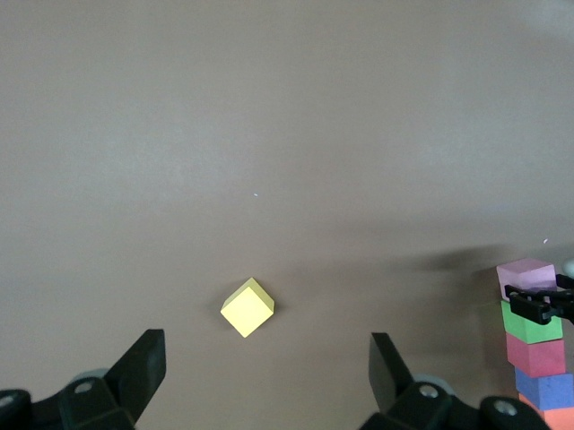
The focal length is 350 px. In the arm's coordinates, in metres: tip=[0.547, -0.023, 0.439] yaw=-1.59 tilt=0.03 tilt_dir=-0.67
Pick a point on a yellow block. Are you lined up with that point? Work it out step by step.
Yellow block: pixel (247, 308)
Where the gripper would land: (279, 239)
Gap right in the picture ≈ -0.051 m
Gap up in the picture ≈ -0.105 m
Picture right, in the arm's axes = (cos(yaw), sin(yaw)) = (cos(-1.59), sin(-1.59)) = (-0.019, -1.000)
Picture up, in the arm's axes = (-sin(yaw), cos(yaw)) = (1.000, -0.019)
Move = gap right · picture right + gap up · picture up = -0.051 · (-0.019, -1.000) + (-0.105) · (1.000, -0.019) = (-0.104, 0.053) m
Target = tip + move = (0.547, -0.023) + (-0.104, 0.053) = (0.443, 0.030) m
Length of the move = √((-0.104)² + 0.053²) = 0.117 m
Lined up (within 0.02 m)? 0.117 ≥ 0.02, so no
